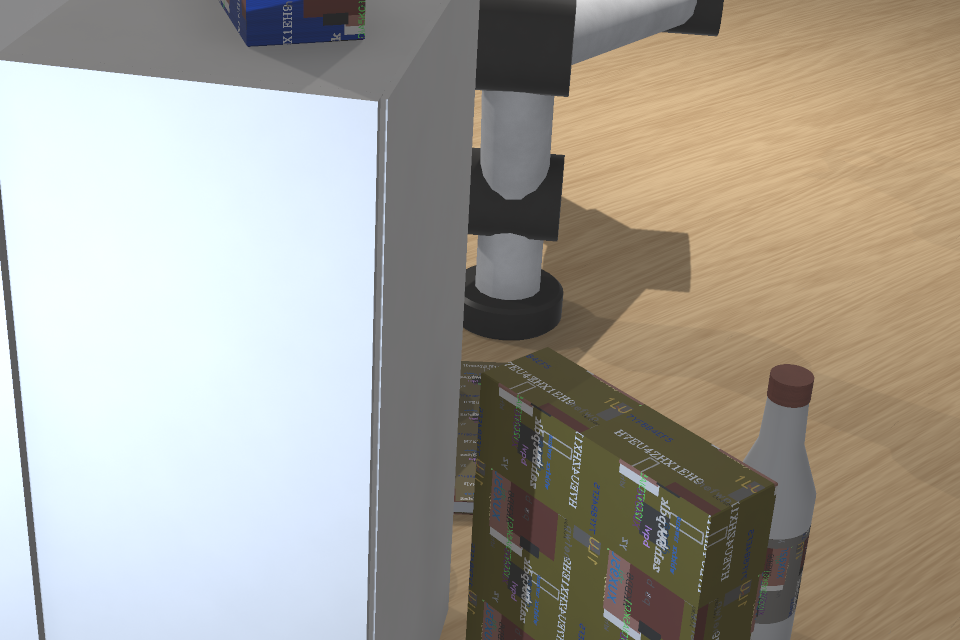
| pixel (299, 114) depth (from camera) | 763 millimeters |
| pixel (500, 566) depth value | 1060 millimeters |
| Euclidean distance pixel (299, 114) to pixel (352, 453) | 188 millimeters |
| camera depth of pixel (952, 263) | 1809 millimeters |
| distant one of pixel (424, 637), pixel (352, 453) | pixel (424, 637) |
